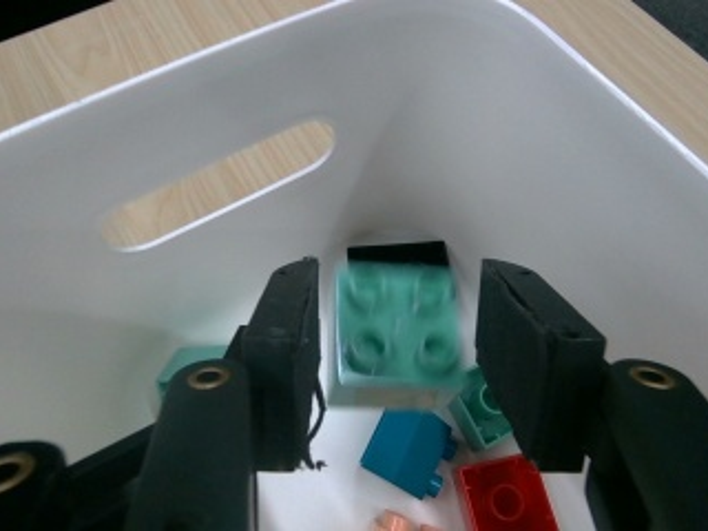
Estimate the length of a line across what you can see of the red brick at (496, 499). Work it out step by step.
Actual size ≈ 3.2 cm
Endpoints: (465, 505), (546, 490)
Apparent size = √((546 - 465)² + (505 - 490)²) = 82 px
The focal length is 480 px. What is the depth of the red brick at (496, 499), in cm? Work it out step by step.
Depth = focal length · actual size / apparent size = 480 · 3.2 / 82 = 18.7 cm
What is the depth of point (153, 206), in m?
0.28
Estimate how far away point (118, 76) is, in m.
0.32
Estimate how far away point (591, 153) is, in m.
0.13
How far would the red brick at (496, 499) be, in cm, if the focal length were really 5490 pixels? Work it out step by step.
Depth = focal length · actual size / apparent size = 5490 · 3.2 / 82 = 214.2 cm
